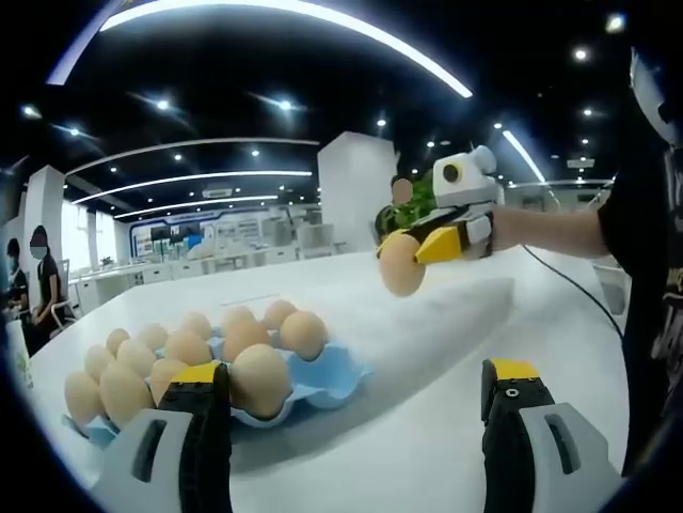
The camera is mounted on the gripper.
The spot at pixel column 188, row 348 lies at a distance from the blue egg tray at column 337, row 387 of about 10.9cm.
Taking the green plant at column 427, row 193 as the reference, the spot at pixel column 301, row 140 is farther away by 294.8cm.
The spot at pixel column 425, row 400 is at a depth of 13.0cm.
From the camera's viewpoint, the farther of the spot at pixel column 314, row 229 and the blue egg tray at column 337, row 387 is the spot at pixel column 314, row 229.
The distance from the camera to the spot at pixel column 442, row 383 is 14.5cm.
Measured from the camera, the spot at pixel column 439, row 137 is 369.6cm away.
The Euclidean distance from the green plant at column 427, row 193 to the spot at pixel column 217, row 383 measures 81.0cm.
